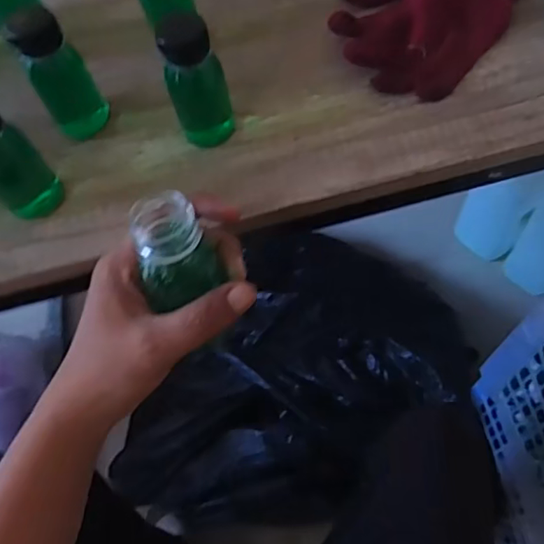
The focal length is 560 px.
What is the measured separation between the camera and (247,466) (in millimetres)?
916

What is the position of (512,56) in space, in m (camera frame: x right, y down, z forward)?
(0.187, -0.167, 0.418)

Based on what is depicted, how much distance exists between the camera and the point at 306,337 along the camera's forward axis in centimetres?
101.2

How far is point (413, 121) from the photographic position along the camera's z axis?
40.1 cm

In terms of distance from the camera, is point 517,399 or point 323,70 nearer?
point 323,70

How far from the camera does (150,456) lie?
98.1cm

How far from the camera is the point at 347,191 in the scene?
0.382 meters

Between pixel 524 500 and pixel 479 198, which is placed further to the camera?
pixel 479 198

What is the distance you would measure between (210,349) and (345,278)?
0.926ft

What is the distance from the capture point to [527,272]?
1.036m

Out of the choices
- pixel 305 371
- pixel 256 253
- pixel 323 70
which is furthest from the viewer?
pixel 256 253

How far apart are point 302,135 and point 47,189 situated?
18.4 cm

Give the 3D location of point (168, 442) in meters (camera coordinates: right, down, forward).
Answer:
(-0.177, 0.294, 0.988)

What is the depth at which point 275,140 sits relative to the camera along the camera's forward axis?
1.337 ft

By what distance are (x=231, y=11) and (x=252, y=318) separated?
0.674 m

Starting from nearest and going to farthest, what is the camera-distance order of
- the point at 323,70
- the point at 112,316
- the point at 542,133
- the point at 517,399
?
1. the point at 112,316
2. the point at 542,133
3. the point at 323,70
4. the point at 517,399

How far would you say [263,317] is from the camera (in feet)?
3.453

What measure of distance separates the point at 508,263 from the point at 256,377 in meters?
0.543

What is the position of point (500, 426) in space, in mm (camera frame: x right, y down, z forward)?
(332, 223, 802)

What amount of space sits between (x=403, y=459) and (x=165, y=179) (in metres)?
0.366

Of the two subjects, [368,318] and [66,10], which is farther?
[368,318]

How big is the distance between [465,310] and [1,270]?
1.089 meters

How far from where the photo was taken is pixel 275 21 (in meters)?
0.449
